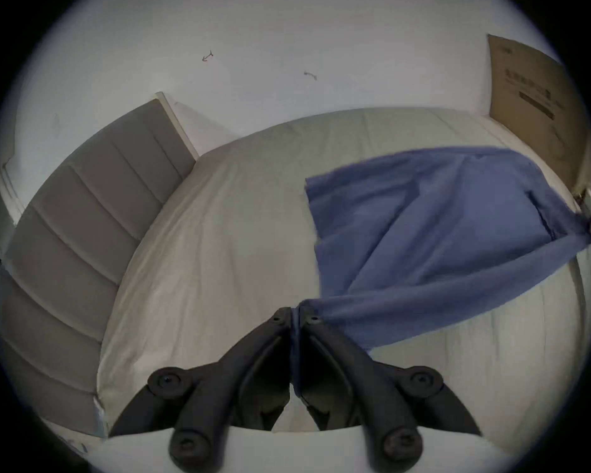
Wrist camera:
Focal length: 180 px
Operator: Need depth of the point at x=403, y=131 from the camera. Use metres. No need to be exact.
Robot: I'd say 0.35 metres.
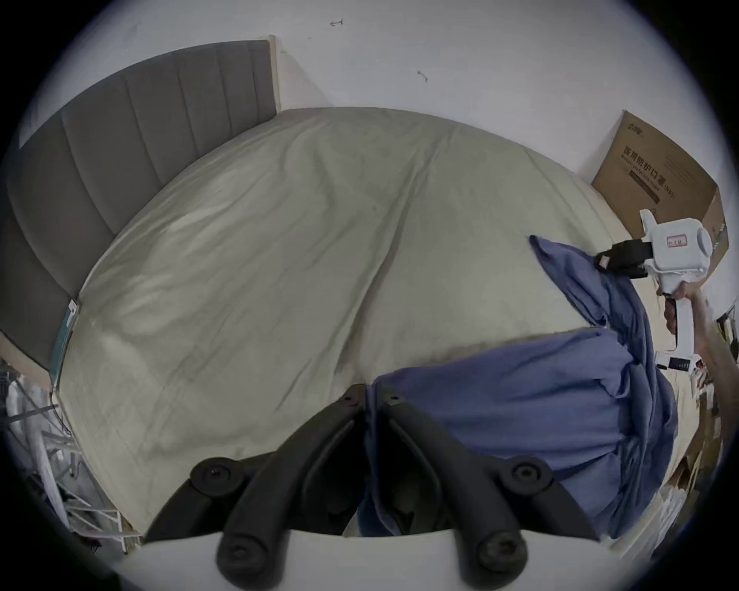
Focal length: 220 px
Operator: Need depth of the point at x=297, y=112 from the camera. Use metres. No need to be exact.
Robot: I'd say 0.62 metres.
